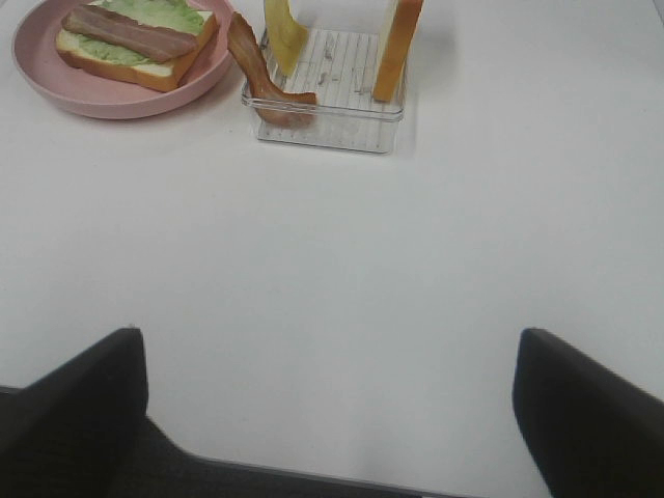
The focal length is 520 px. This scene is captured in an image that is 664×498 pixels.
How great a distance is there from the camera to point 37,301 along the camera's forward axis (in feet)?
1.161

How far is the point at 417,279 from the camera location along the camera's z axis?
0.371 metres

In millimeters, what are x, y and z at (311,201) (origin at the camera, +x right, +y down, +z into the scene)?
(-16, -23, 410)

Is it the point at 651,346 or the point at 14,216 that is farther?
the point at 14,216

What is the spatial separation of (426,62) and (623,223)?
0.234 metres

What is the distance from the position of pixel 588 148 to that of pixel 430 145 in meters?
0.136

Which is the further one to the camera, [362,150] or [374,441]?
[362,150]

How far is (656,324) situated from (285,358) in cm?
25.1

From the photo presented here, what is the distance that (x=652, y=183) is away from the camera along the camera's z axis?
42.9 cm

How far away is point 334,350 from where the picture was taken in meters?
0.339

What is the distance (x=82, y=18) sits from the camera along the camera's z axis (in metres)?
0.488

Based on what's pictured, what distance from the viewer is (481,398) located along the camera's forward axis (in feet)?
1.059

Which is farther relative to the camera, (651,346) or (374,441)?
(651,346)

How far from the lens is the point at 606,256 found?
386 millimetres

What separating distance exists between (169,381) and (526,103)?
386 mm

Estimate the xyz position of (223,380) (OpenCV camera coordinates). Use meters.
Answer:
(-0.068, 0.093, 0.326)

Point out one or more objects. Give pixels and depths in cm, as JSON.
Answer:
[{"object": "sandwich", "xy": [136, 44], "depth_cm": 46.8}]

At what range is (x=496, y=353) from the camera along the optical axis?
0.340 meters
